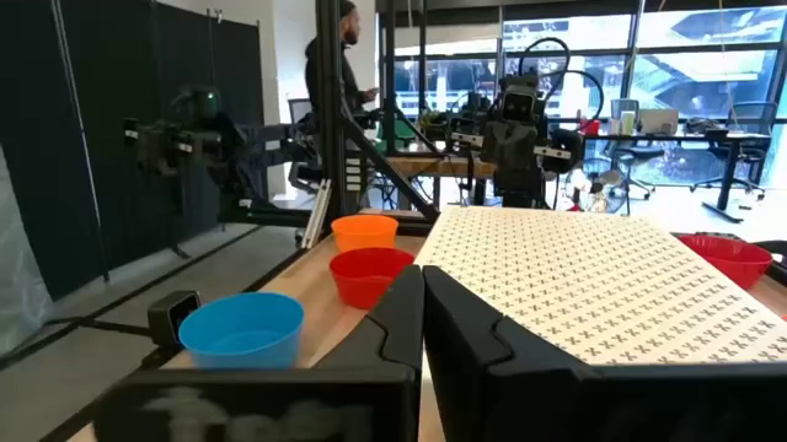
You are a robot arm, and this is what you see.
How far ahead, along the approach direction, is the white perforated board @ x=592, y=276 from the gripper fingers?

Roughly 14.6 cm

Find the gripper displacement, left-right and up-down in the camera view, that aligns it with the blue bowl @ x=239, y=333.

17.9 cm to the left and 21.5 cm down

Would the blue bowl remain out ahead of the end effector after it moves 42 cm forward? (Y/N)

N

does the gripper need to shift right to line up with the white perforated board
(Y/N)

Y

